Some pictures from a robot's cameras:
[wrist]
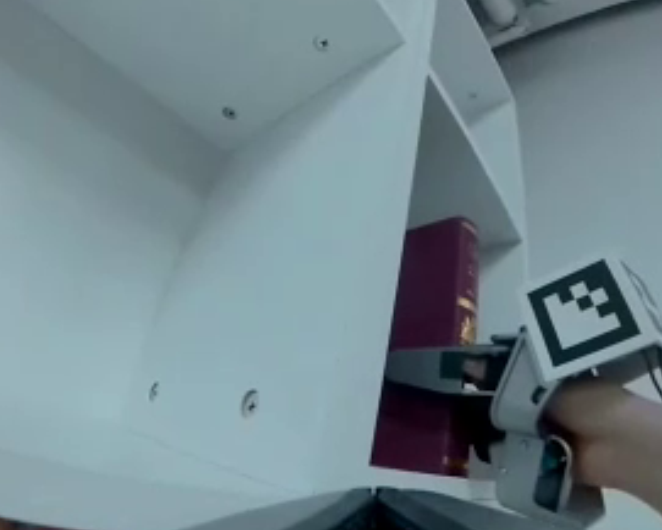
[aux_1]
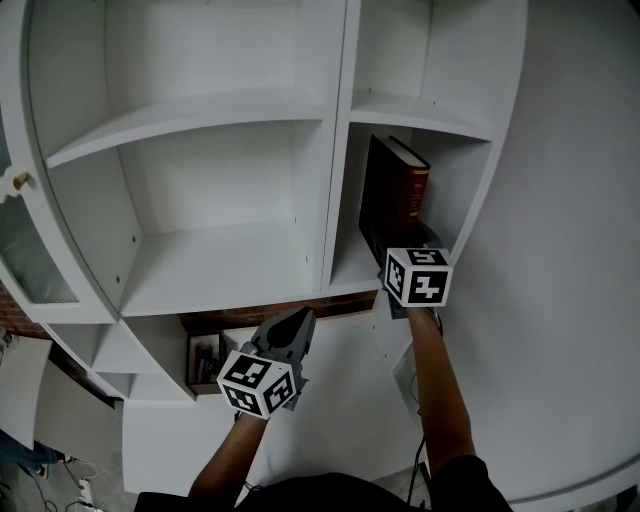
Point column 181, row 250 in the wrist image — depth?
The camera is 0.351 meters from point column 181, row 250 in the wrist image.

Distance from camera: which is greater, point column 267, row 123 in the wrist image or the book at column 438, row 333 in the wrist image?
Point column 267, row 123 in the wrist image, I'd say.

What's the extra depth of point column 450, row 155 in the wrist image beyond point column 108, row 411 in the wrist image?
I'd say 0.068 meters.

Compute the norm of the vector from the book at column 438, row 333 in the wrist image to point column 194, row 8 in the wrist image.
Around 0.327 meters.

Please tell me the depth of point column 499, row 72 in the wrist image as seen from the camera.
Around 0.537 meters.

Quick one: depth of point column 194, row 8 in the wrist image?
Maybe 0.267 meters.

